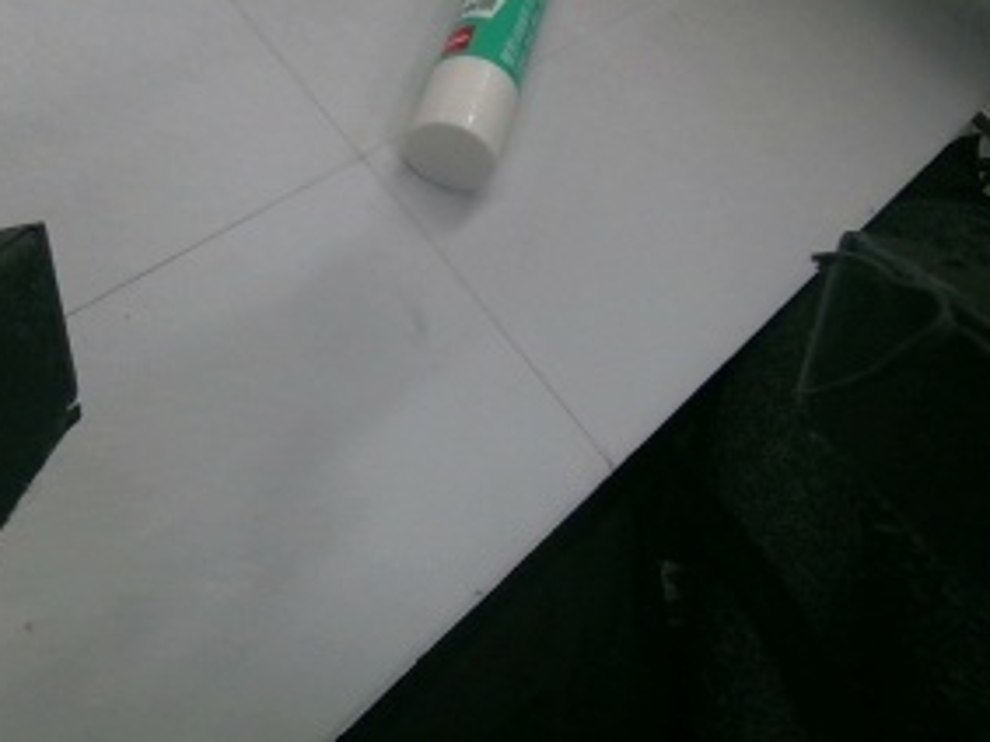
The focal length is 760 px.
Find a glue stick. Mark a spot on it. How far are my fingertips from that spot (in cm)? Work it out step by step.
Where the fingertips would meet: pixel (418, 292), depth: about 10.8 cm
Glue stick: pixel (463, 117), depth: about 19.6 cm
Forward = object depth - fingertip depth = 19.6 - 10.8 = 8.8 cm
Right of the fingertips: about 1.5 cm
Down from the fingertips: about -4.9 cm
Straight-line distance = sqrt(forward^2 + right^2 + down^2) = sqrt(8.8^2 + 1.5^2 + (-4.9)^2) = 10.2 cm
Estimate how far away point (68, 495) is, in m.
0.157
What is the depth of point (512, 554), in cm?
17.9
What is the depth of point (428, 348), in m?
0.194
